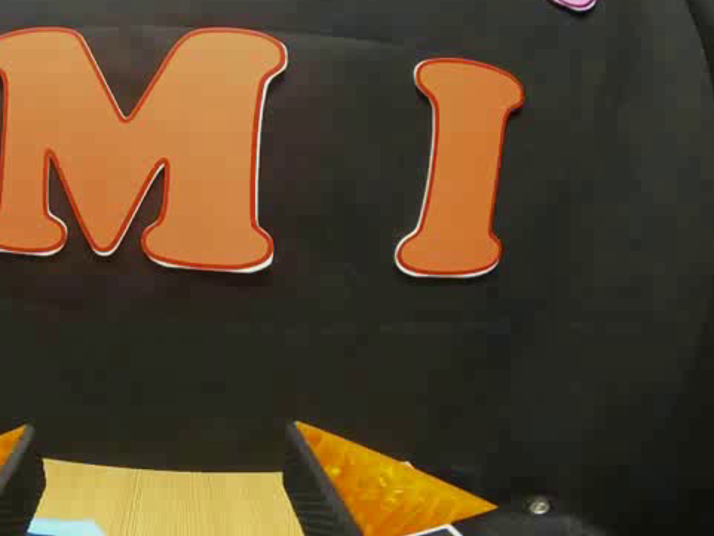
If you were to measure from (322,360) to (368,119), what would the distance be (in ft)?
1.125

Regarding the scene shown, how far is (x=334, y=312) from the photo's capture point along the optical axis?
597mm

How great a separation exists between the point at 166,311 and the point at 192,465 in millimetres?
291

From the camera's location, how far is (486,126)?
0.607 meters

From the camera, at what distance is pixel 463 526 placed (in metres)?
0.091

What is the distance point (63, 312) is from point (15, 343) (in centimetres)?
9.0

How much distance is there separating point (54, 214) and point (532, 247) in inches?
25.40

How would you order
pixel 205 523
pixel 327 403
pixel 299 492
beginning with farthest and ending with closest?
pixel 327 403, pixel 205 523, pixel 299 492

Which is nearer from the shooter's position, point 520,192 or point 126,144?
point 126,144

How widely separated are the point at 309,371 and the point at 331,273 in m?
0.151

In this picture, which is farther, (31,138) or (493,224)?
(493,224)

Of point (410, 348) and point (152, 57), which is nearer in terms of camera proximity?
point (152, 57)

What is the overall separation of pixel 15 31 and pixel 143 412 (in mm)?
589

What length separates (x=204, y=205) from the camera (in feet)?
1.668

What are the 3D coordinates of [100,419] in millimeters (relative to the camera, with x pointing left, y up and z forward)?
(326, -246, 551)

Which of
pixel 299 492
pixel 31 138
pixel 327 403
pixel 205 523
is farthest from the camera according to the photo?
pixel 327 403

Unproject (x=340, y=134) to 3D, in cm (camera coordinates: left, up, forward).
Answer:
(1.2, 17.5, 54.4)

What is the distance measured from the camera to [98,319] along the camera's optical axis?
505mm

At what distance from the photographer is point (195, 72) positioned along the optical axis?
469 mm

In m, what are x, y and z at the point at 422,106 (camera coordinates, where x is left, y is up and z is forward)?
(-0.096, 0.221, 0.572)

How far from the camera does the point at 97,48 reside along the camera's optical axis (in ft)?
1.402

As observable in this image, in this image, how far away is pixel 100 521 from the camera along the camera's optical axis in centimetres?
45.7

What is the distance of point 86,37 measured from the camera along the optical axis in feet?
1.378
